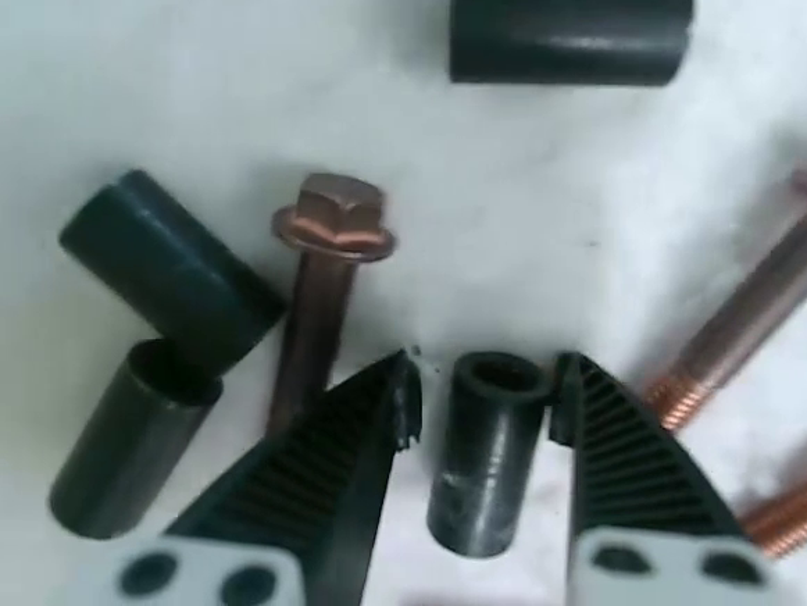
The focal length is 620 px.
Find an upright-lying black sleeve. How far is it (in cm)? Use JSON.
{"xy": [485, 456], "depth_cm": 11.9}
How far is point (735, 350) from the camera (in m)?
0.12
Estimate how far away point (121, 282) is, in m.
0.11
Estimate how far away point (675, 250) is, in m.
0.12
